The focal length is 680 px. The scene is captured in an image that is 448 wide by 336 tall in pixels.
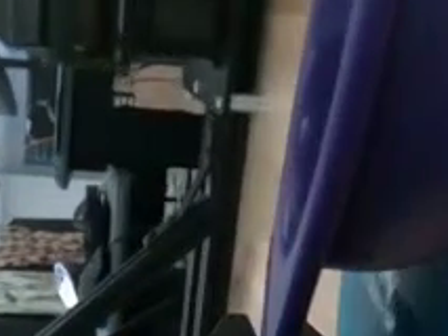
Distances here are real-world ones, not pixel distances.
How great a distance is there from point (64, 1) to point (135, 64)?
6.5cm

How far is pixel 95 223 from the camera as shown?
1043mm

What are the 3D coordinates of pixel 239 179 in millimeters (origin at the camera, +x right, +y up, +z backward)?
(10, -9, -500)

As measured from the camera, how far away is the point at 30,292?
489.4 centimetres

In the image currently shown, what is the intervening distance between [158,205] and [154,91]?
0.498 feet

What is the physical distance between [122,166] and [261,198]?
0.476 m

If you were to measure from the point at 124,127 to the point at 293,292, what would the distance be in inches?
32.47

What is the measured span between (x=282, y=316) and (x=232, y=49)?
402 mm

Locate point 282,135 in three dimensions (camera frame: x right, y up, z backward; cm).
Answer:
(3.4, 1.8, -40.9)

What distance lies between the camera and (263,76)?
1.502 feet

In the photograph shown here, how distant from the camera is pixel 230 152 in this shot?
49.9 centimetres

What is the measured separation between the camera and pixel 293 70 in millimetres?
400

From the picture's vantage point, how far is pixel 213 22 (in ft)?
1.589

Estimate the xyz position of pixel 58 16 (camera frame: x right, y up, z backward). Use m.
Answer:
(-0.113, 0.102, -0.466)

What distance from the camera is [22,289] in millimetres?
4941

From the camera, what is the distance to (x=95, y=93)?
883 millimetres

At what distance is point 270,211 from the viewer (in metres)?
0.428
